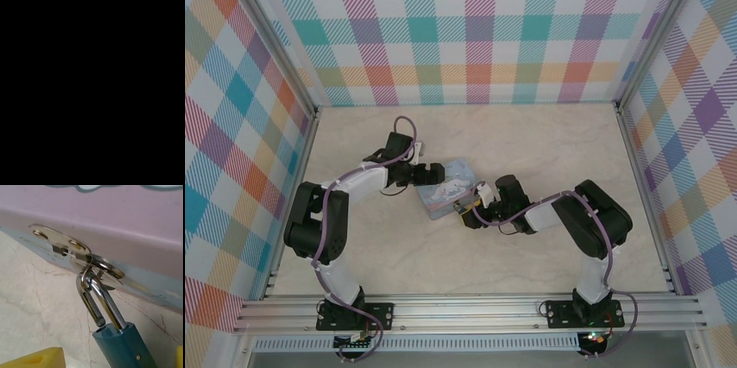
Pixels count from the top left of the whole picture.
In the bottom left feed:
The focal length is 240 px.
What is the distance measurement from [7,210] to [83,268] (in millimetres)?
31

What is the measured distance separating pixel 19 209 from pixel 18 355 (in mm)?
105

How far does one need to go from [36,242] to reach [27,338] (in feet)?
0.231

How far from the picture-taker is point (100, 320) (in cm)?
9.4

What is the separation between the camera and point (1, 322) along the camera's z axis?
0.553 ft

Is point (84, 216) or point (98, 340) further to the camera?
point (98, 340)

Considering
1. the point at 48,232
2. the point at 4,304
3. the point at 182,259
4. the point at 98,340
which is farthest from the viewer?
the point at 4,304

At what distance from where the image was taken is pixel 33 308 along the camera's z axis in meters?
0.157

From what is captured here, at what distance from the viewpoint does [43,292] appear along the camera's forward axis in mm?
159

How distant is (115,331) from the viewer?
0.282 feet

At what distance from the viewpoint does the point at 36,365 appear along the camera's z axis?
7.9 cm

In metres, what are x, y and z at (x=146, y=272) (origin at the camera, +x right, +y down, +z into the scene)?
(0.015, -0.001, 0.067)

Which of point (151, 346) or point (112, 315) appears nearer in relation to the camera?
point (112, 315)

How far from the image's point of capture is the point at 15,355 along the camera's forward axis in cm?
14.9

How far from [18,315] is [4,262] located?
5.3cm

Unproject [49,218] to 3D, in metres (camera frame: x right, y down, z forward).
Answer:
(-0.010, -0.015, 0.061)

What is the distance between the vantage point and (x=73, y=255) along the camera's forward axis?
8.1 centimetres

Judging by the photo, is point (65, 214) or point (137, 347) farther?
point (137, 347)

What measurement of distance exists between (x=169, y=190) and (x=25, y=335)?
13.2 centimetres

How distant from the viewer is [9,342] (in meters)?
0.157

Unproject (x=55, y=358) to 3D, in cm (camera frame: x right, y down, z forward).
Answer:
(-1.2, 2.9, 8.6)

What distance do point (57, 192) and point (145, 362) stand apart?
0.202 feet

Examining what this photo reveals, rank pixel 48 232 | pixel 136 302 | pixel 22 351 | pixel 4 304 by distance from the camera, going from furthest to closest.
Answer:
pixel 4 304
pixel 22 351
pixel 136 302
pixel 48 232
